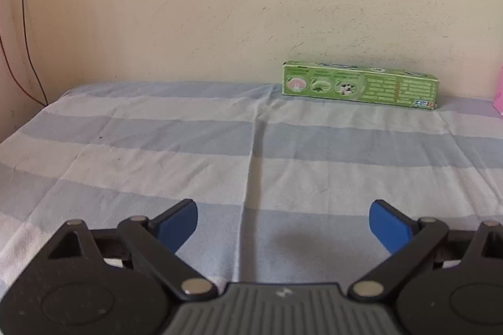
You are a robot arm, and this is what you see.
the long green cardboard box width (real) - 40 mm
the long green cardboard box z-depth - 324 mm
